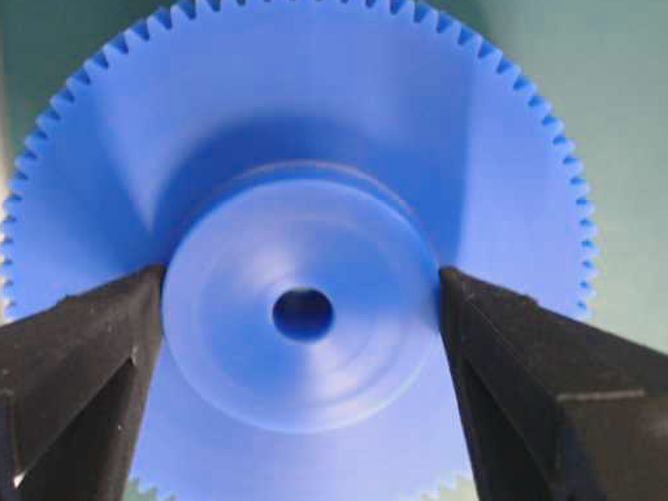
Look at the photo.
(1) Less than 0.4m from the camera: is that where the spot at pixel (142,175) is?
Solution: Yes.
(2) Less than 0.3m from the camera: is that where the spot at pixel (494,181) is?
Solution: Yes.
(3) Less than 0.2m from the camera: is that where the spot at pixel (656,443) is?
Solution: Yes.
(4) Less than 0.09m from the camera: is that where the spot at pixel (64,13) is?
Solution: No.
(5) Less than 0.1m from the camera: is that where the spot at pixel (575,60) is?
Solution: No.
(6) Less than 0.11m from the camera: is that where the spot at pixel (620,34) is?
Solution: No.
